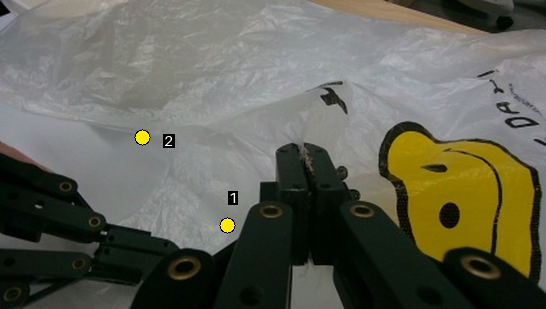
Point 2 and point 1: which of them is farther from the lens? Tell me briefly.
Point 2 is more distant.
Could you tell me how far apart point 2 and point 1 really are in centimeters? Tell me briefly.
That's roughly 11.0 cm.
